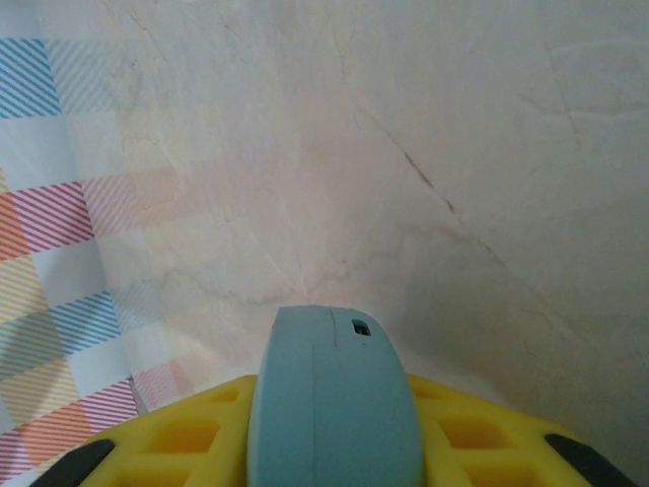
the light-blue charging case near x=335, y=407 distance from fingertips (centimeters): 3
